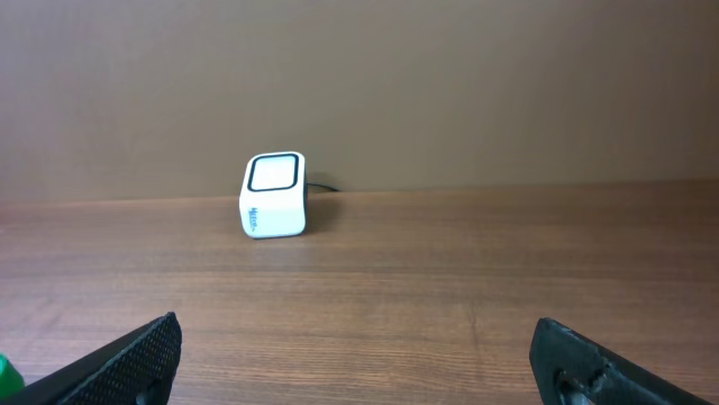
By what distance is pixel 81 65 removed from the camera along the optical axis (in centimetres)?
59.0

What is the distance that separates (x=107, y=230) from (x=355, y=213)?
0.40 meters

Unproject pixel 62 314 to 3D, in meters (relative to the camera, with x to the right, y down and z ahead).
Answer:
(-0.328, 0.126, 0.403)

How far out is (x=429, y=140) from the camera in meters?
0.59

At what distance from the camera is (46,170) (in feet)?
2.25

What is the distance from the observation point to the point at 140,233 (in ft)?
1.85

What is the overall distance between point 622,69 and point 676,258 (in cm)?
27.7

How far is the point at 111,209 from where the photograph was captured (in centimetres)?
65.6

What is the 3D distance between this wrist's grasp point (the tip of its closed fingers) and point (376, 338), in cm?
26.1

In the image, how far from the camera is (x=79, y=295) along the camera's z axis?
43.3 cm

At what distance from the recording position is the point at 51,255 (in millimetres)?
523

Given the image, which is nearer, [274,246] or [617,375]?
[617,375]

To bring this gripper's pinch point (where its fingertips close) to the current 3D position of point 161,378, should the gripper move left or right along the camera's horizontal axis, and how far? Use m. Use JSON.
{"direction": "left", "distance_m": 0.046}

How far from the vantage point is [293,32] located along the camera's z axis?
538 mm

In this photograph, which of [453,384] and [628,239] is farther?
[628,239]

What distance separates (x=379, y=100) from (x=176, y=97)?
33.3cm

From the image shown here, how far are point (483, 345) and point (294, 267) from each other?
234 millimetres

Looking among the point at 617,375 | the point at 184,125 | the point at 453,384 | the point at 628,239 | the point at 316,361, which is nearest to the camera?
the point at 617,375

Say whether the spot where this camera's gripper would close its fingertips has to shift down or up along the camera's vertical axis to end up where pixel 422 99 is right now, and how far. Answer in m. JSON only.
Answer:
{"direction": "up", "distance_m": 0.192}

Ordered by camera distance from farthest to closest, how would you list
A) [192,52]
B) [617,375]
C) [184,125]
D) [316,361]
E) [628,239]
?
[184,125]
[192,52]
[628,239]
[316,361]
[617,375]

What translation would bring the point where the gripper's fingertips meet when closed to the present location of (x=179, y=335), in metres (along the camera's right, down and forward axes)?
(-0.047, 0.001, 0.001)

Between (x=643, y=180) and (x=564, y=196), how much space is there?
5.79 inches

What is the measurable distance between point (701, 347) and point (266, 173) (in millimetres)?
510

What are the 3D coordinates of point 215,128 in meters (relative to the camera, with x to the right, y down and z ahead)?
(-0.239, -0.123, 0.617)

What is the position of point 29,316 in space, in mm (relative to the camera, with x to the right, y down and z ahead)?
(-365, 129, 404)

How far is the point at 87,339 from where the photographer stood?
365 mm

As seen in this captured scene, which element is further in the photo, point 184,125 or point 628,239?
point 184,125
